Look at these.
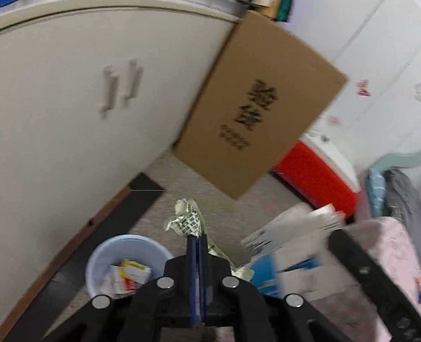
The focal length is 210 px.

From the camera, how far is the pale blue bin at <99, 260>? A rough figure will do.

47 centimetres

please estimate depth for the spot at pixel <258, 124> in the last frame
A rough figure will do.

82 centimetres

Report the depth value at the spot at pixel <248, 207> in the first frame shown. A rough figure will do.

112 centimetres

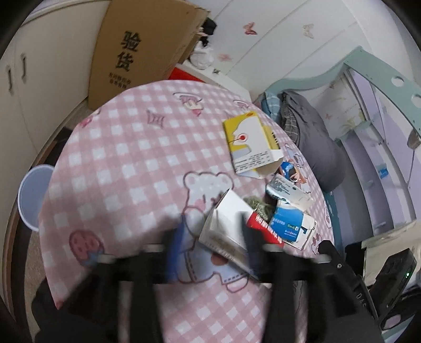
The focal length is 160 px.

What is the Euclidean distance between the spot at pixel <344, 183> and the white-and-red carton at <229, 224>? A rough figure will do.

189 centimetres

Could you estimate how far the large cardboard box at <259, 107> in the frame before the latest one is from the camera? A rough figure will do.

77 centimetres

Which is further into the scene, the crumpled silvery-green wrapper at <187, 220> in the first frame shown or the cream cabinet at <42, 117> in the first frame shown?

the cream cabinet

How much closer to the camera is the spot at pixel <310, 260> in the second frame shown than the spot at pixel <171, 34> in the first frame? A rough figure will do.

33 centimetres

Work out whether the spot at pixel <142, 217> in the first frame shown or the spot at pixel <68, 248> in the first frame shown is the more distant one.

the spot at pixel <142, 217> in the first frame shown

